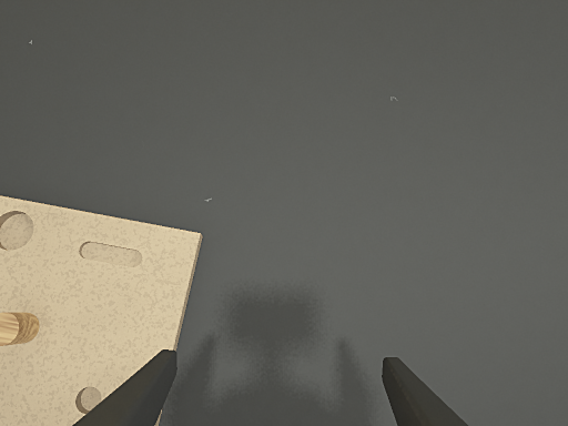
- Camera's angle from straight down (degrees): 15°
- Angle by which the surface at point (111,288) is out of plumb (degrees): 90°
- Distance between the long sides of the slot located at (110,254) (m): 0.01 m
